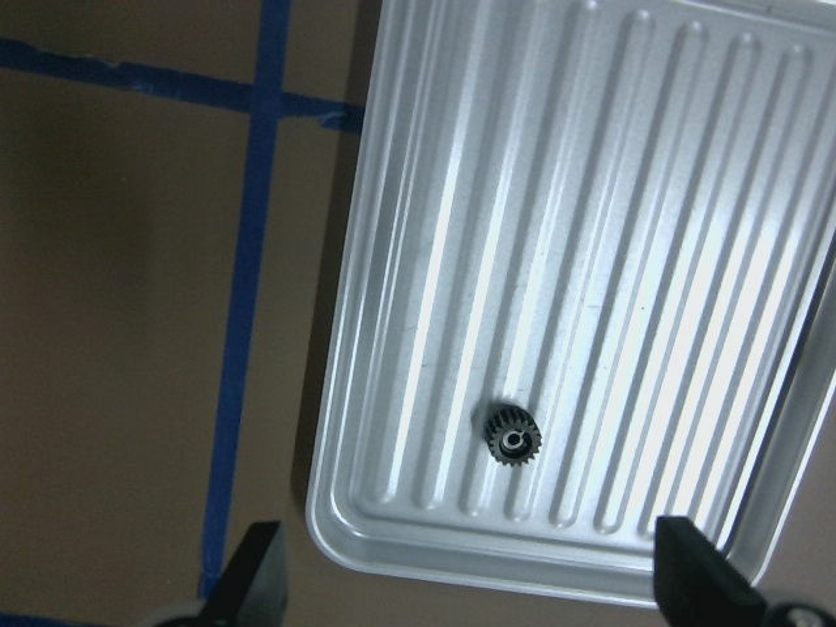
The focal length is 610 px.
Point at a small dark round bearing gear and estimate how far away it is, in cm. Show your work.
Pixel: (512, 434)
Edge pixels: (491, 416), (532, 456)
Size in the image = √((532 − 491)² + (456 − 416)²) = 57 px
Actual size ≈ 2.3 cm
Depth = focal length × actual size ÷ size in the image = 610 × 2.3 ÷ 57 = 24.6 cm
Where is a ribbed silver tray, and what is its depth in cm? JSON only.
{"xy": [593, 222], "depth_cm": 23.3}
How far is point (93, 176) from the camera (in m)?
0.224
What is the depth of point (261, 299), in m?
0.238
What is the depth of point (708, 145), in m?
0.227
